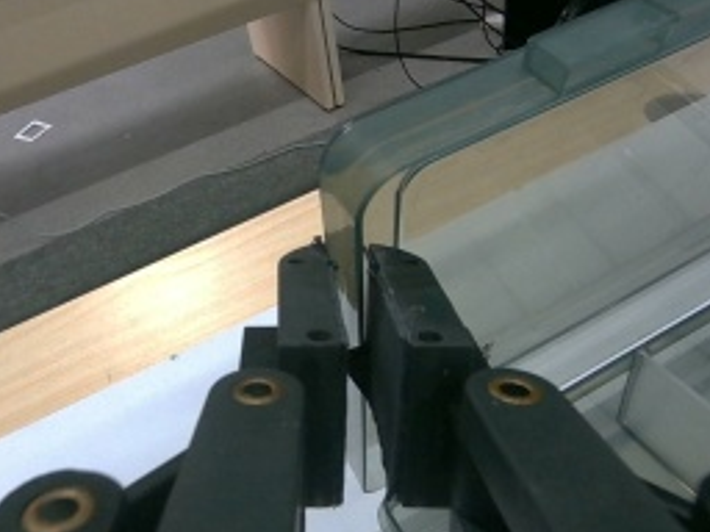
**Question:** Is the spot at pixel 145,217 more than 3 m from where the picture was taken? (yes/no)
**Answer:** no

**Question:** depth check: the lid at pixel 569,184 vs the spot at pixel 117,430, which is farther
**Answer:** spot at pixel 117,430

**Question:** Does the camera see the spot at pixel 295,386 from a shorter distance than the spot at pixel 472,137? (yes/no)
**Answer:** yes

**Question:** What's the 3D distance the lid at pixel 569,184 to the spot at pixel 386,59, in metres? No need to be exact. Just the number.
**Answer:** 1.89

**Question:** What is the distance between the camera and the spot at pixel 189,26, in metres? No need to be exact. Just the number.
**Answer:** 1.44

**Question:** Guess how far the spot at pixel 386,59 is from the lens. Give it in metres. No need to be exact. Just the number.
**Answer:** 1.93

